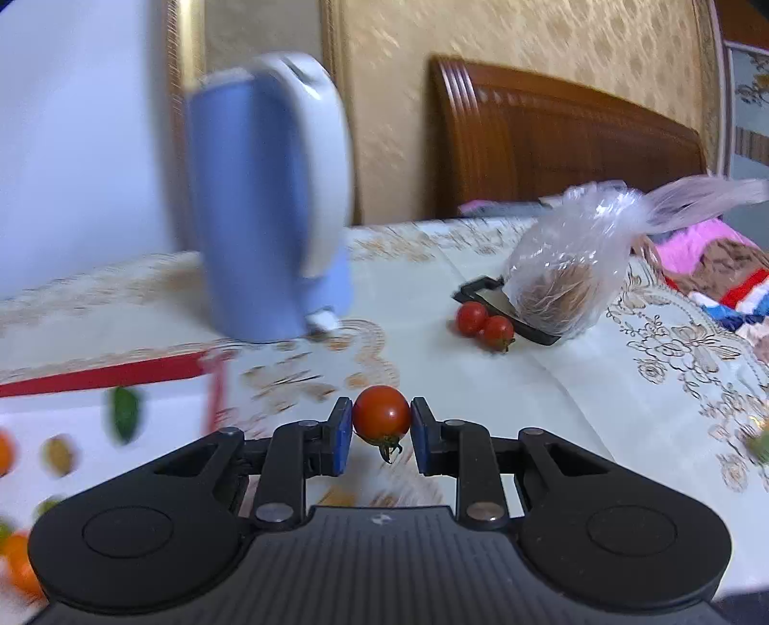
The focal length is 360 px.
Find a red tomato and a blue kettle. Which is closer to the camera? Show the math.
Red tomato: pixel (380, 408), depth ≈ 12.3 cm
Blue kettle: pixel (268, 135), depth ≈ 23.5 cm
Depths: 12.3 < 23.5
Closer to the camera: red tomato
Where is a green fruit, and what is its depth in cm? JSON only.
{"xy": [124, 398], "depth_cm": 20.6}
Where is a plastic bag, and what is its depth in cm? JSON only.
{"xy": [564, 269], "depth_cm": 22.7}
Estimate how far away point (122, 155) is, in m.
0.668
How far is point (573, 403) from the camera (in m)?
0.225
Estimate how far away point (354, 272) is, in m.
0.425
